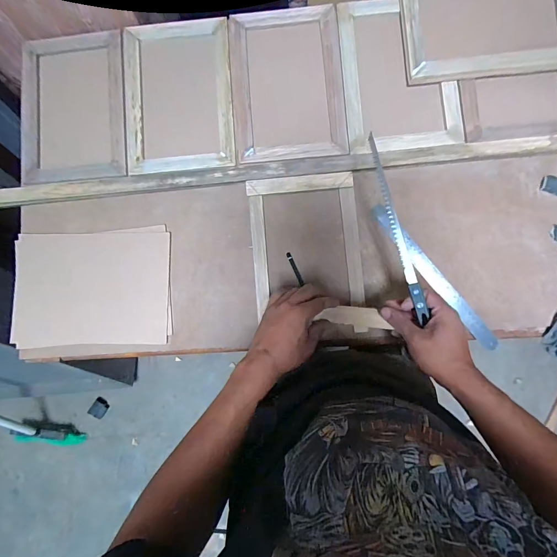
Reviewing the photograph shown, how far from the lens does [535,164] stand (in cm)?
60.1

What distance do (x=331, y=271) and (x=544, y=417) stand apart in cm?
124.5

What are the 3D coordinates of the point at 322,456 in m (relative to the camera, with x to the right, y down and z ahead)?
(0.041, 0.165, 0.308)

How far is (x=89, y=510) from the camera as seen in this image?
1.396 m

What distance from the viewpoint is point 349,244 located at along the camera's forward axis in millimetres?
614

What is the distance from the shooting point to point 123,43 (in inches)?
26.42

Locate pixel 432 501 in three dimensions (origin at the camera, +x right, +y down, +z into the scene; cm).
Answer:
(11.9, 17.2, 25.7)

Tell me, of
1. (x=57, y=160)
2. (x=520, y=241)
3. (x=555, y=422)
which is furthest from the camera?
(x=555, y=422)

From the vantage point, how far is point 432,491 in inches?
10.33

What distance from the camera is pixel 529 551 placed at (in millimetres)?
209

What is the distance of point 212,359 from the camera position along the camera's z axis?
1.424m

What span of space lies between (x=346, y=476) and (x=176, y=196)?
0.538 meters

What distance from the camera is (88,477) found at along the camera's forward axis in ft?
4.560

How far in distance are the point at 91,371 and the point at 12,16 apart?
42.43 inches

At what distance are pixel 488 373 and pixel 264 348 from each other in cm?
120.5

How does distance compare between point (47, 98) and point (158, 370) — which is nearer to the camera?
point (47, 98)

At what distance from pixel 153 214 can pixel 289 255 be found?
275mm

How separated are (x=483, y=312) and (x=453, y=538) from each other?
45.3 centimetres

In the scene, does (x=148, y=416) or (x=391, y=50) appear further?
(x=148, y=416)

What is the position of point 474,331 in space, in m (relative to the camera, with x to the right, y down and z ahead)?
(0.346, 0.094, 0.588)

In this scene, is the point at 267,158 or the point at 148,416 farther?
the point at 148,416

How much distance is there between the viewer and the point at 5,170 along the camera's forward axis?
909 millimetres

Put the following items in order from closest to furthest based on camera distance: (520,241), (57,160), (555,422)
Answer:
(520,241) < (57,160) < (555,422)
